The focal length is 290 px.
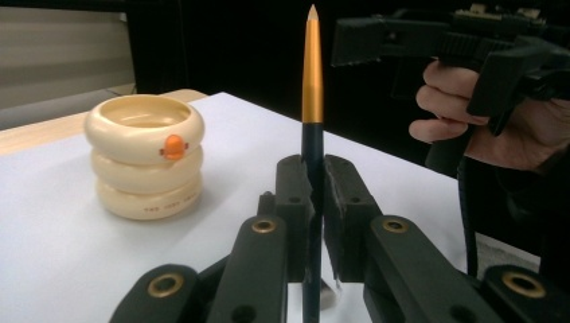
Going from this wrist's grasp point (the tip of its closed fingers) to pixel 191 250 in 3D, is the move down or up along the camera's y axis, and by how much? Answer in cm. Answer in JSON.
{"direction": "down", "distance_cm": 7.5}

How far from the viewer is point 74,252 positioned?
0.787 ft

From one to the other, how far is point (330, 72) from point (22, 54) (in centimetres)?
126.4

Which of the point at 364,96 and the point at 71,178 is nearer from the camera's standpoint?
the point at 71,178

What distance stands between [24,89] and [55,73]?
142 mm

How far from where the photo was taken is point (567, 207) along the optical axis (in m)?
0.23

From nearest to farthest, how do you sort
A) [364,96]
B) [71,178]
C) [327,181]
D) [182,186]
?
[327,181] < [182,186] < [71,178] < [364,96]

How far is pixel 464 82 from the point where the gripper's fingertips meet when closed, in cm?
14.3

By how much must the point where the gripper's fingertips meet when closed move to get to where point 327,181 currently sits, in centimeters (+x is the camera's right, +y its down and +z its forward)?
(0.2, -0.1, -2.8)

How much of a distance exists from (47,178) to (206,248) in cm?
19.5

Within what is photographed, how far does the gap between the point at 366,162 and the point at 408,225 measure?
44.1cm

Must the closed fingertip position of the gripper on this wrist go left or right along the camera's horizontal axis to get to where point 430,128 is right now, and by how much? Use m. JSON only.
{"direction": "right", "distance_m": 0.097}

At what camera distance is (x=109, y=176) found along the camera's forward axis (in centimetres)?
25.6

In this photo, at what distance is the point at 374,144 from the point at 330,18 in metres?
0.42

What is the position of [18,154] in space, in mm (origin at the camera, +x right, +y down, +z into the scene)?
(-306, -8, 333)

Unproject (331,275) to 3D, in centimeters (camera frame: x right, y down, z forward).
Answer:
(4.4, 10.6, 27.0)

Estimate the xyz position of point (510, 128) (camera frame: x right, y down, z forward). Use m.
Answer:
(0.174, -0.025, 0.221)

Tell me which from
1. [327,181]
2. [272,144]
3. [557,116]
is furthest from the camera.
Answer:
[272,144]

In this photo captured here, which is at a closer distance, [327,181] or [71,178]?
[327,181]

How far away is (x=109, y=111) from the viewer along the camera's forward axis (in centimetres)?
26.7

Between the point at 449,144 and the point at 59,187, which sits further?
the point at 59,187

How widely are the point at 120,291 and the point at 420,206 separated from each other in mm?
363

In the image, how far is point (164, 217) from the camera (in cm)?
28.3

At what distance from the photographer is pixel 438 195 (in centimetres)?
43.7

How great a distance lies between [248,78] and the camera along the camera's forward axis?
1.18 m

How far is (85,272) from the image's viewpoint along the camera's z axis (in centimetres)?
22.7

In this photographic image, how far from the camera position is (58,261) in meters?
0.23
